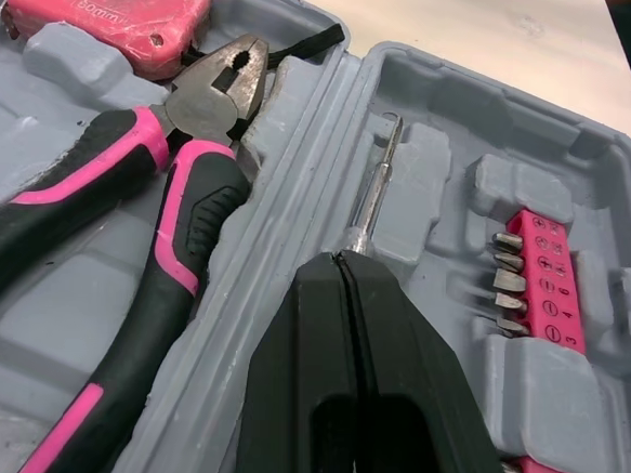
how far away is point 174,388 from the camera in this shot approx. 8.7 centimeters
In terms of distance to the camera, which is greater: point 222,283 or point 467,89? point 467,89
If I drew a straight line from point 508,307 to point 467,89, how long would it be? approx. 8.8 centimeters
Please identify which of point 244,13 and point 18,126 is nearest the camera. point 18,126
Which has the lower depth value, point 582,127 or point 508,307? point 508,307
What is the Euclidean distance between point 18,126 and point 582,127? approx. 19.3 centimeters
